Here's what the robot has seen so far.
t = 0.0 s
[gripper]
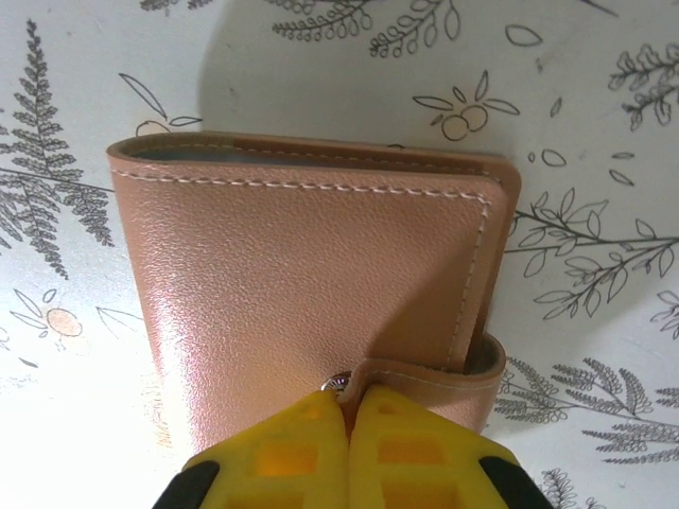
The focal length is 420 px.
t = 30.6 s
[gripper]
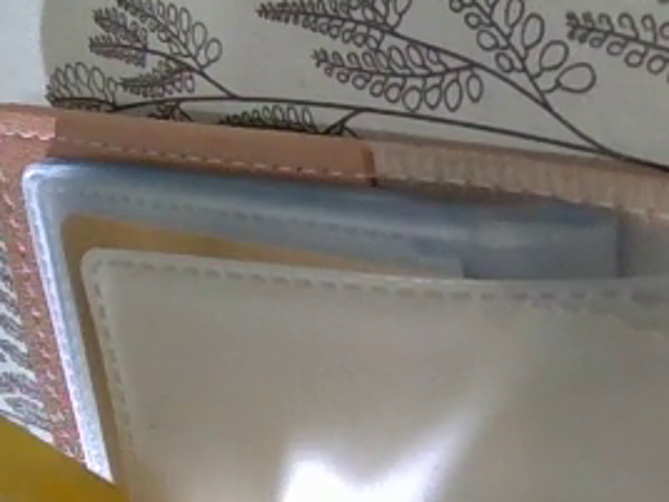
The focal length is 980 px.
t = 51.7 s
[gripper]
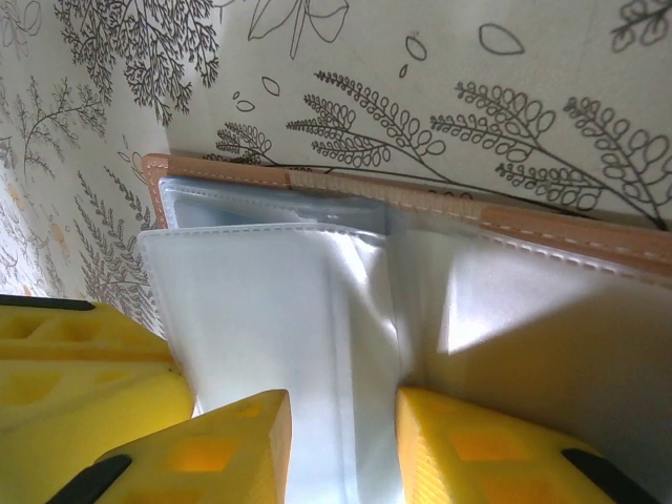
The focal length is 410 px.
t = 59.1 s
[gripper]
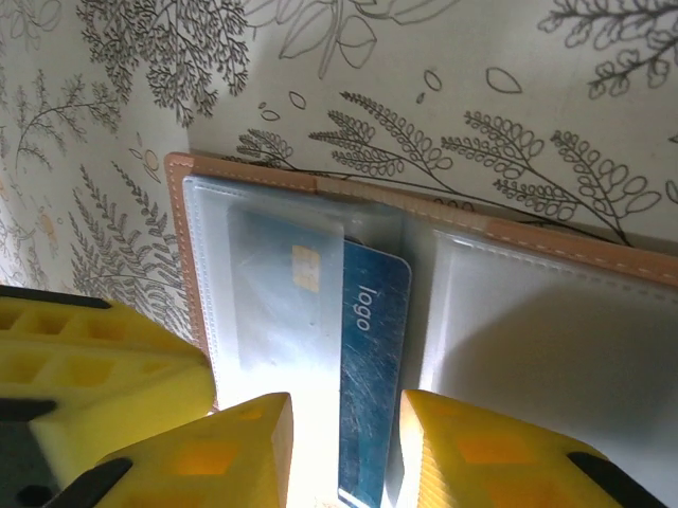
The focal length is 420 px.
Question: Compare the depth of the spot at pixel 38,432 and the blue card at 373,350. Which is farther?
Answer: The blue card at 373,350.

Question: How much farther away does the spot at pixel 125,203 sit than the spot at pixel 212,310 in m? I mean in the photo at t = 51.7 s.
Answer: 0.059 metres.

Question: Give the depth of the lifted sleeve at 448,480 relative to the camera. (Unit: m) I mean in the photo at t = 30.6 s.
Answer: 0.089 metres.

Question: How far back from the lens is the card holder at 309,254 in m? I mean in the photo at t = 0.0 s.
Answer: 0.077 metres.

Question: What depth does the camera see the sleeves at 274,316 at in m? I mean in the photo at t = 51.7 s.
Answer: 0.095 metres.

